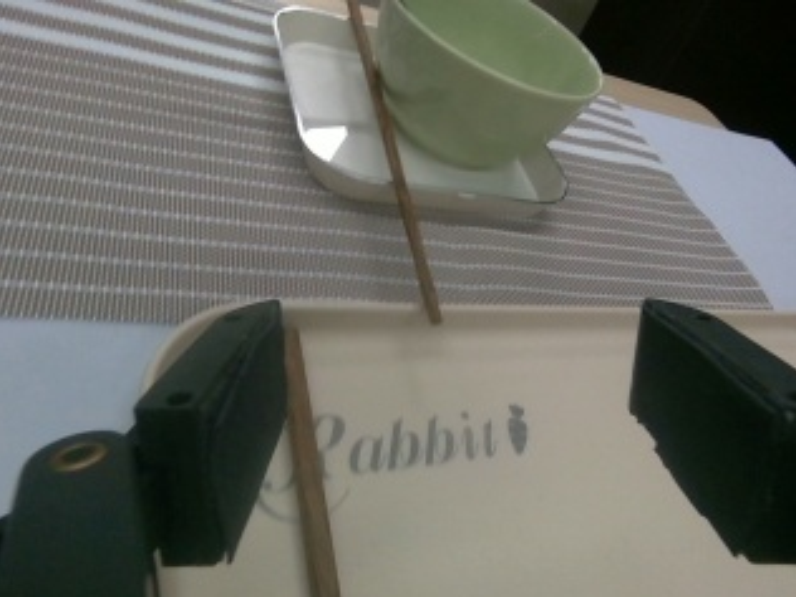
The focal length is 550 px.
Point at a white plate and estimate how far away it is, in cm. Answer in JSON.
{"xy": [510, 190], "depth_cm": 30.0}
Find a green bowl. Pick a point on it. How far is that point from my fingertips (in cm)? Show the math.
Where the fingertips would meet: at (455, 338), depth ≈ 11.4 cm
Green bowl: at (492, 74), depth ≈ 23.1 cm
Ahead = object depth - fingertip depth = 23.1 - 11.4 = 11.7 cm
Right of the fingertips ≈ 2.6 cm
Down from the fingertips ≈ -10.4 cm
Straight-line distance = √(ahead² + right² + down²) = √(11.7² + 2.6² + (-10.4)²) = 15.9 cm
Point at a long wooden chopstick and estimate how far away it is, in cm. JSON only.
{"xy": [429, 290], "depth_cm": 20.2}
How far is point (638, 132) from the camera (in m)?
0.443
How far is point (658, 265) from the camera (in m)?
0.321
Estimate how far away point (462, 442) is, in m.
0.190
